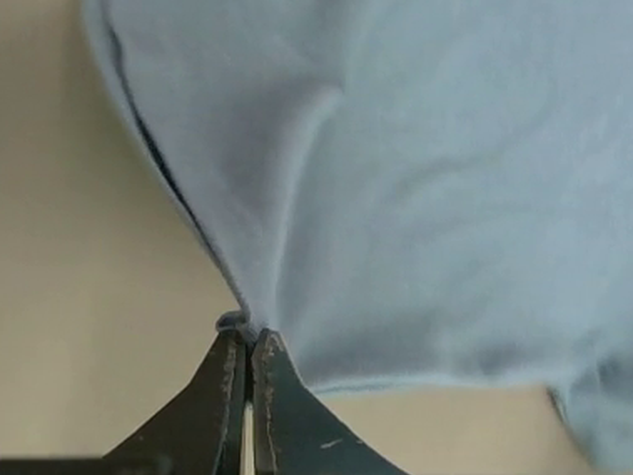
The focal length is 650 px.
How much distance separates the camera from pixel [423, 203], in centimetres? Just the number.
33.7

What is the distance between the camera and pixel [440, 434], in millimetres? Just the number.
407

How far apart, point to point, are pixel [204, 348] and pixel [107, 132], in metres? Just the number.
0.104

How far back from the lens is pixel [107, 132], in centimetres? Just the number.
22.9

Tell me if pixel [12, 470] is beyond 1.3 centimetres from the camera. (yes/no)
Yes.

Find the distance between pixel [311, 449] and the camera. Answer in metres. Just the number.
0.079

